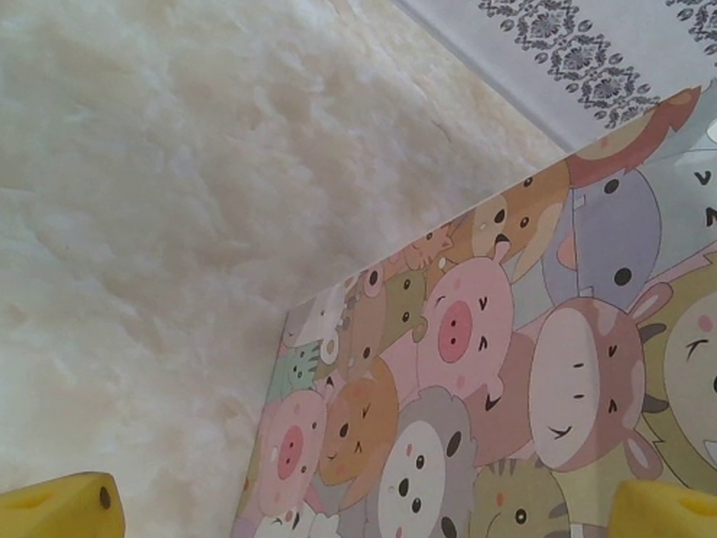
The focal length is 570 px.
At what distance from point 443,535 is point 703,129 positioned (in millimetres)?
156

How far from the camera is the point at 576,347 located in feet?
0.579

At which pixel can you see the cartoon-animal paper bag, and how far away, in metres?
[560,381], 0.177 metres

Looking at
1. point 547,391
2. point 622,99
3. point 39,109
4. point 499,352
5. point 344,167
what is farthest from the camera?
point 622,99

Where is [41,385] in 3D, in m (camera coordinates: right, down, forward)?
(-0.155, 0.057, 0.274)

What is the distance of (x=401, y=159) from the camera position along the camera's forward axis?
506 millimetres

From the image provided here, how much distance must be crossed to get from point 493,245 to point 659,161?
0.070 m

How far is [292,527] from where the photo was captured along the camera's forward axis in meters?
0.265

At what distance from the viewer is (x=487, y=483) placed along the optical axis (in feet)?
0.604

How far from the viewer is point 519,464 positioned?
17.7 cm

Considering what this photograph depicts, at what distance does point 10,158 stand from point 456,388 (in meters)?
0.259

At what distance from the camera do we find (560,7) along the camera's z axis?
23.84 inches

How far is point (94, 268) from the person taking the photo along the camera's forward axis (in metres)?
0.310

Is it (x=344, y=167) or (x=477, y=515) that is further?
(x=344, y=167)

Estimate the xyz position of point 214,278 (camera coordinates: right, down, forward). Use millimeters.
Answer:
(-89, 6, 353)

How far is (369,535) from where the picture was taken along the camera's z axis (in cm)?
22.1

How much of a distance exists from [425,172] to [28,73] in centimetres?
31.7

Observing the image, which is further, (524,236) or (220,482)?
(220,482)
